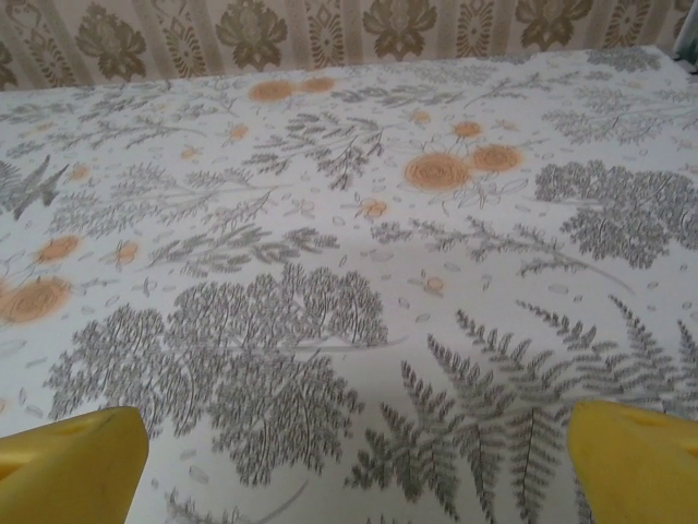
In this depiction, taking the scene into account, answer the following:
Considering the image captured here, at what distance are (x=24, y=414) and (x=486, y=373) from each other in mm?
198

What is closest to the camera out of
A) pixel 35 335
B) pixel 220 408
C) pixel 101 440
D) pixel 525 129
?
pixel 101 440

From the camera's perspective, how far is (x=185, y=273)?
0.23 m

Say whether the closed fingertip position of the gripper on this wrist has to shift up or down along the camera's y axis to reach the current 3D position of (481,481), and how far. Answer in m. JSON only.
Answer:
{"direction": "down", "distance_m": 0.042}

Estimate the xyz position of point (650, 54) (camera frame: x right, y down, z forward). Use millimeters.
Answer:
(257, -178, 362)

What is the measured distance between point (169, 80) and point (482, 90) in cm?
28.7

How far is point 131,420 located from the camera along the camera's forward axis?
0.09 m

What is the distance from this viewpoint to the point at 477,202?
250 millimetres

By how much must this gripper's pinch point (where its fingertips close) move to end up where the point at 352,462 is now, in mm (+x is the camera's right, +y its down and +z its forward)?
(-1, 39, 64)

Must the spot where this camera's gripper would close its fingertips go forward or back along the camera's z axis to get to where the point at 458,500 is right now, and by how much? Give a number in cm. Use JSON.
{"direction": "forward", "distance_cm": 5.3}

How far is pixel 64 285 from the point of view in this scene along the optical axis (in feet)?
0.76

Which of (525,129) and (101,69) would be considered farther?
(101,69)

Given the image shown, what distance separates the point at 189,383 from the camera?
0.18m

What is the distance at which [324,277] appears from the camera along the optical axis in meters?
0.22

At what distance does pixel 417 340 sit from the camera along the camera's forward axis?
191mm

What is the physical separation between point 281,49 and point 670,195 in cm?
35.3

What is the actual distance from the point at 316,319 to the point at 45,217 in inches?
7.97

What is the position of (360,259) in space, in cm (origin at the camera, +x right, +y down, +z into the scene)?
(0.4, -0.1, 22.7)

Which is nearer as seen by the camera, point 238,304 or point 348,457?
point 348,457

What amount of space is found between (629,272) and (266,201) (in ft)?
0.67

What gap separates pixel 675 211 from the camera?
0.764 feet

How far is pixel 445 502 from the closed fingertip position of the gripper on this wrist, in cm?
7.8

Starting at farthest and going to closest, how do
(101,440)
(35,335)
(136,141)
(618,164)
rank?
(136,141)
(618,164)
(35,335)
(101,440)

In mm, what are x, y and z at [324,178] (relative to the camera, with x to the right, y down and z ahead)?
(-18, -54, 278)

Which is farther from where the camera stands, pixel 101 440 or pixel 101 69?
pixel 101 69

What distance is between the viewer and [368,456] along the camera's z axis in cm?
15.9

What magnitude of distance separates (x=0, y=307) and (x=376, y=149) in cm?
23.9
